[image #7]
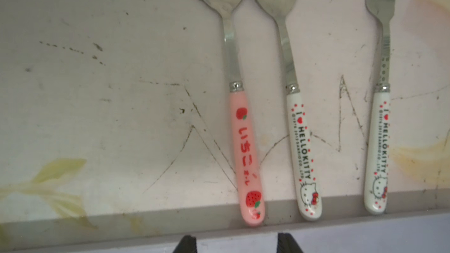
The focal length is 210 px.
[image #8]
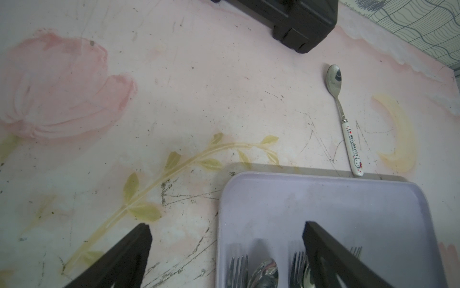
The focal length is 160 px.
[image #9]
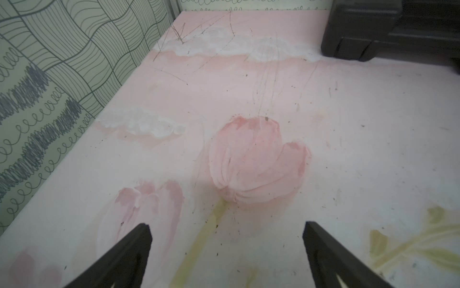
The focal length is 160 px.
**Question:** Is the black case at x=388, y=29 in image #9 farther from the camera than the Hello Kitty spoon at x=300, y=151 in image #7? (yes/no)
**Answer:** Yes.

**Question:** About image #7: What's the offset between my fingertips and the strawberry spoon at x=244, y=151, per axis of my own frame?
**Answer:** 4 mm to the right; 16 mm up; 48 mm forward.

